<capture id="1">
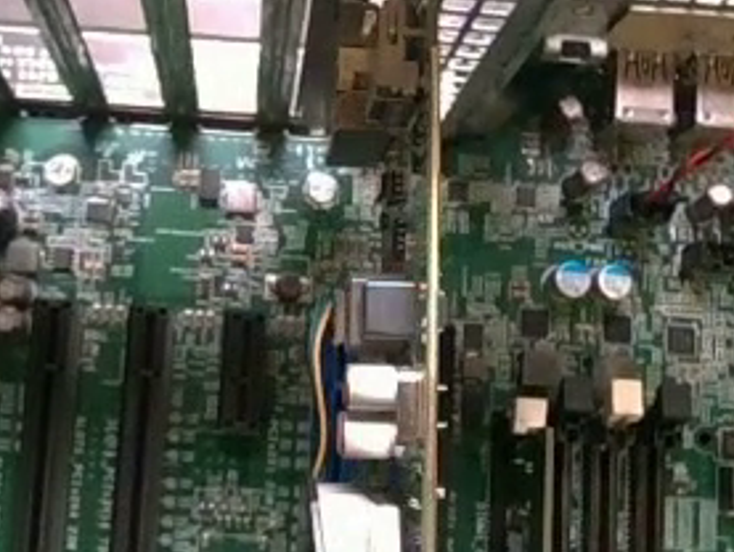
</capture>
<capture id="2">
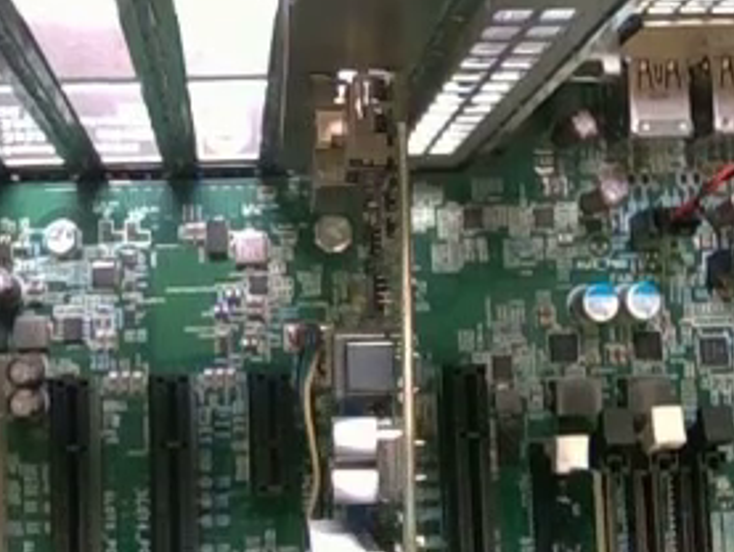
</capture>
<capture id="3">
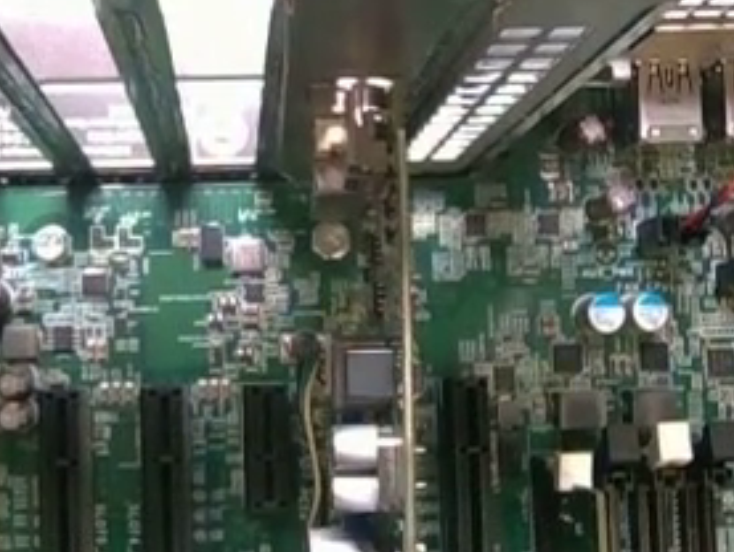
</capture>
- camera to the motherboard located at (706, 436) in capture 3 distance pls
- 21.1 cm
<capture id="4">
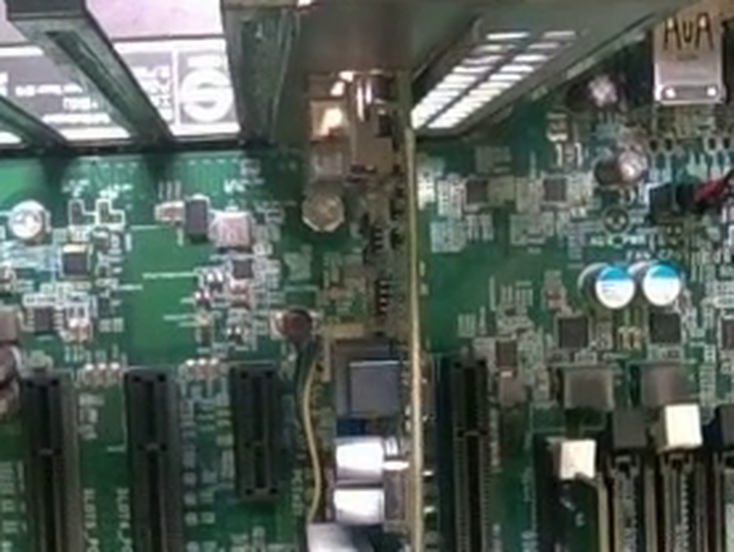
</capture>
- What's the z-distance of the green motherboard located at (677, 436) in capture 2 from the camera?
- 21.1 cm
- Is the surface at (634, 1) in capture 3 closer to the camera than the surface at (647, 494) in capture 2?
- yes
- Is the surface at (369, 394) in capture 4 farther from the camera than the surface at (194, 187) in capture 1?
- no
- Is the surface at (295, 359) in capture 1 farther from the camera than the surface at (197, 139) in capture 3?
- yes
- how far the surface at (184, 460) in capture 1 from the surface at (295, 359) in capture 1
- 3.3 cm
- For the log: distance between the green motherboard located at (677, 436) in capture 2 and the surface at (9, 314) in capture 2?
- 13.9 cm
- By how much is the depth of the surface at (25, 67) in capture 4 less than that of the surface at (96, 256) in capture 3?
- 8.0 cm
